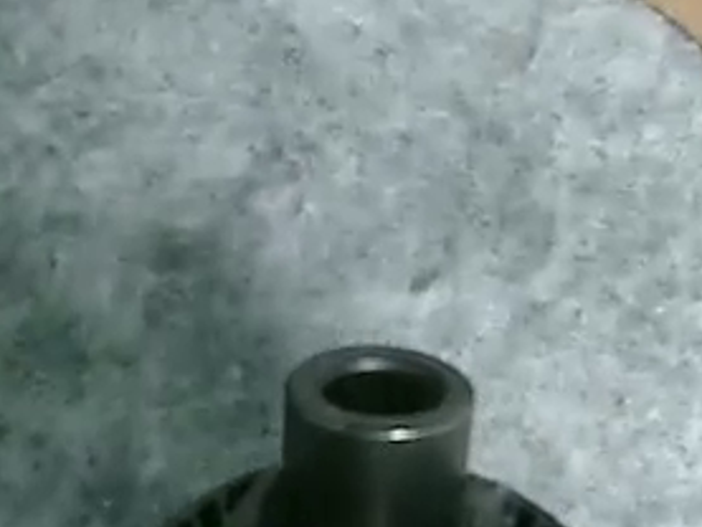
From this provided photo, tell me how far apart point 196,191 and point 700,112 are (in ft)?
0.300

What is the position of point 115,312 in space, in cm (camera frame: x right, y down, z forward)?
(-3.4, 0.7, 16.8)

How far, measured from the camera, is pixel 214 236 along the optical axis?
0.575 ft

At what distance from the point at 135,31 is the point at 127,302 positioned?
0.047 meters

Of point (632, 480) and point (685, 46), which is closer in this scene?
point (632, 480)

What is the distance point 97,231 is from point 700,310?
0.097 metres

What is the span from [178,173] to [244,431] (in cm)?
4.2

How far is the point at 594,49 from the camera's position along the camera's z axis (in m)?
0.203

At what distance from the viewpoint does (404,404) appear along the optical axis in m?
0.123

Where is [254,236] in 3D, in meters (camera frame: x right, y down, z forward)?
(-0.015, -0.004, 0.176)

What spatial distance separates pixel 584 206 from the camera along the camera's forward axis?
0.622 ft

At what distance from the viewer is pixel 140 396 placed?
163mm

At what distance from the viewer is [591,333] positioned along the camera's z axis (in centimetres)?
18.0

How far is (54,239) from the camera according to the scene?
171 millimetres

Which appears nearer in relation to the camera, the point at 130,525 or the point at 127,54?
the point at 130,525

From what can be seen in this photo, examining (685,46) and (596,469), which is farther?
(685,46)

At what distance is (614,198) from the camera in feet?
0.628

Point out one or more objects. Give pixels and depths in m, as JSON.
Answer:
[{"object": "black sleeve", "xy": [378, 444], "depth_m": 0.108}]
